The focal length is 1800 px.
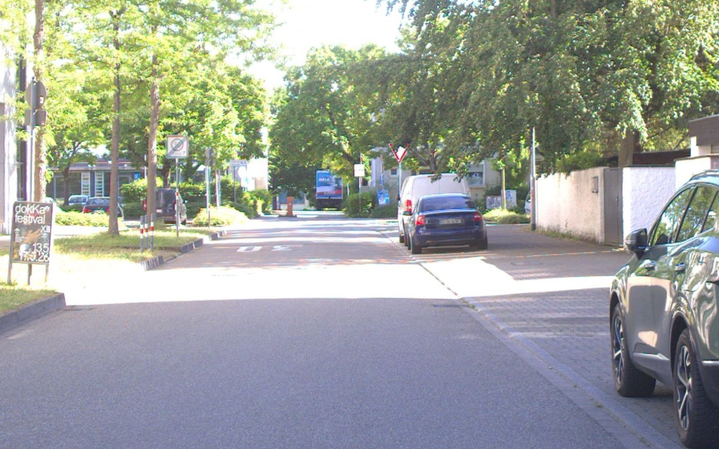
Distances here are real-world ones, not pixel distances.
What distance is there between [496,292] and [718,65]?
63.7ft

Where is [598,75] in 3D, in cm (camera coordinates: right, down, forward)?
(530, -326, 3983)

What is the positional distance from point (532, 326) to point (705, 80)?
67.8 feet

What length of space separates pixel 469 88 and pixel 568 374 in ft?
88.9

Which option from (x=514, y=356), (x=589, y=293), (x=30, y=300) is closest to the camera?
(x=514, y=356)

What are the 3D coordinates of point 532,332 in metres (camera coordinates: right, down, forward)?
(1.89, 1.17, 19.67)

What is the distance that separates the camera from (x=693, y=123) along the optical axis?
147ft

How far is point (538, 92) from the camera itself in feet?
123

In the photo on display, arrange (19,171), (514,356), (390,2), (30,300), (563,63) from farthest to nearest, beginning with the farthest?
(19,171) → (390,2) → (563,63) → (30,300) → (514,356)

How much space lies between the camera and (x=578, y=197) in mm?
49155

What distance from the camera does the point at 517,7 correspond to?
39087 mm

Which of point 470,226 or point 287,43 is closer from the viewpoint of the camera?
point 470,226

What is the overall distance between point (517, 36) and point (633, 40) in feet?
9.74

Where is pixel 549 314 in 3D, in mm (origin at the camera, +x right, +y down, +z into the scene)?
(2326, 1100, 22048)

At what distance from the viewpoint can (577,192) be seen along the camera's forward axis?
49.3 metres

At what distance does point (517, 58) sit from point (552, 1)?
1800 millimetres

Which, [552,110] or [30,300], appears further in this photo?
[552,110]

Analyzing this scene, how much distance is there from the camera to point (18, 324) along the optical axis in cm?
2017

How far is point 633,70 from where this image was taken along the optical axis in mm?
43576

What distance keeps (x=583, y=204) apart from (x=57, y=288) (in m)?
25.4

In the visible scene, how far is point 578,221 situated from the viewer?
1949 inches

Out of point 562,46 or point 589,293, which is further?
point 562,46

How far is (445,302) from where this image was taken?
24980 mm
